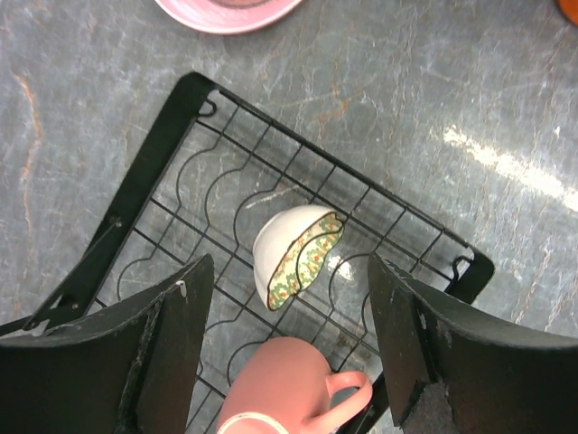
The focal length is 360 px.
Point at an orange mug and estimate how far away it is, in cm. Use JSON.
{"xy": [282, 393], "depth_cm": 24.7}
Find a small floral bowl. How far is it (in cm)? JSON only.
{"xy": [284, 249], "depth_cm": 25.5}
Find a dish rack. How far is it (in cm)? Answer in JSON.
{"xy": [218, 166], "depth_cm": 35.8}
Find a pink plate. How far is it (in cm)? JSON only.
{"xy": [205, 15], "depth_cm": 32.8}
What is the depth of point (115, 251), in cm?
35.2
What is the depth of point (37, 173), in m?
0.401
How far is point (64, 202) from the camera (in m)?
0.396
